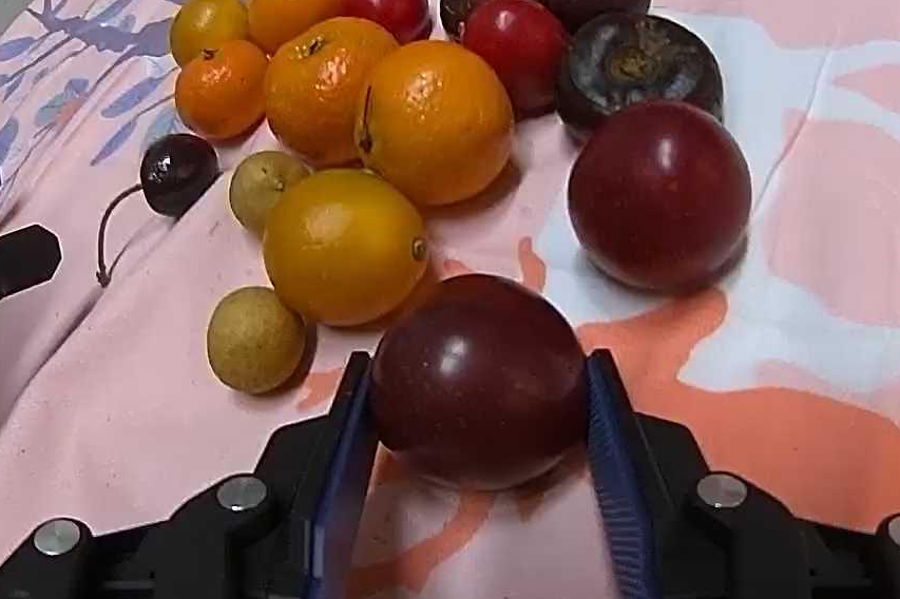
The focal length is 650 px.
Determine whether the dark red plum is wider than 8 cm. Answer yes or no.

no

